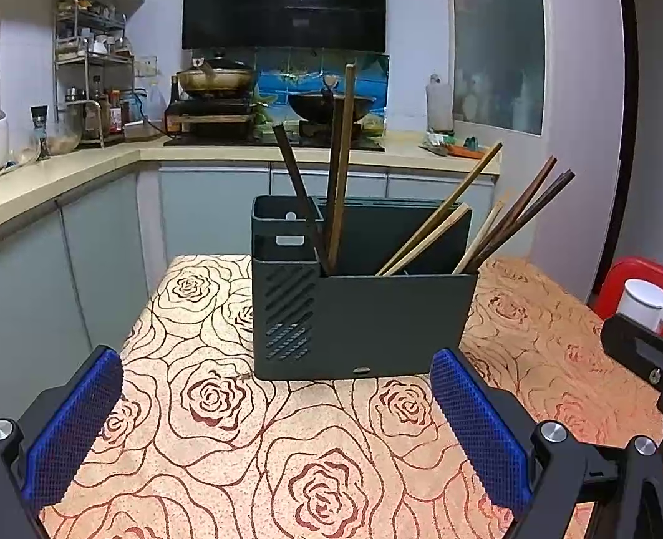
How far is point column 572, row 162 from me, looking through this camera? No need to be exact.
It's about 90 centimetres away.
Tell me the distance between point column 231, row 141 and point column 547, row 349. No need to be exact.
About 110 centimetres.
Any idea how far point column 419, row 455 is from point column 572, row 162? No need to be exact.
~97 centimetres
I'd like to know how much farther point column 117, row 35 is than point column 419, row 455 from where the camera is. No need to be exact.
Point column 117, row 35 sits 95 centimetres further back.
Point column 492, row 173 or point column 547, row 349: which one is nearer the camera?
That's point column 547, row 349.
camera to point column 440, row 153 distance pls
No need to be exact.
The camera is 124 centimetres from point column 440, row 153.
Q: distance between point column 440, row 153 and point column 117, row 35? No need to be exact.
It's about 142 centimetres.
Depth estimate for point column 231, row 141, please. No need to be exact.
About 119 centimetres.
